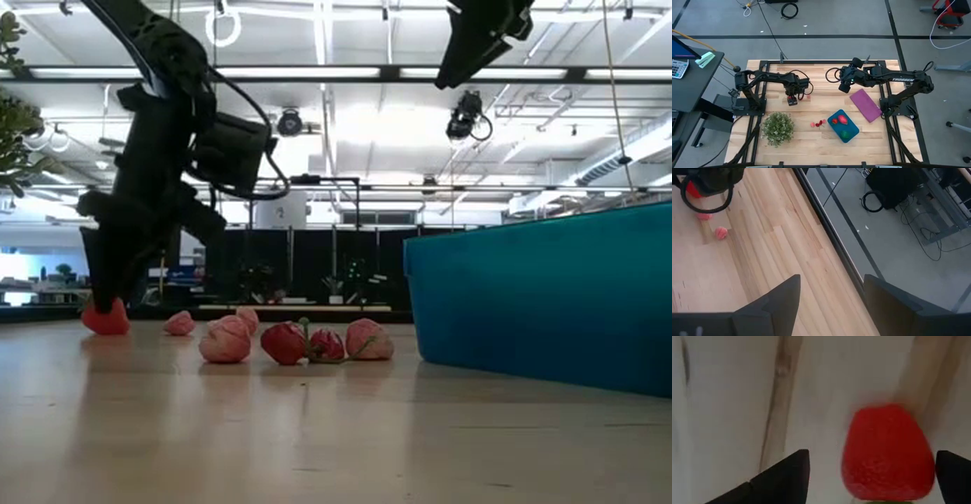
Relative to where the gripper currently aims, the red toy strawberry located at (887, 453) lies 0.5cm right and 0.9cm up.
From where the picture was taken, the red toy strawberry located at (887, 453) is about 9.9cm away.
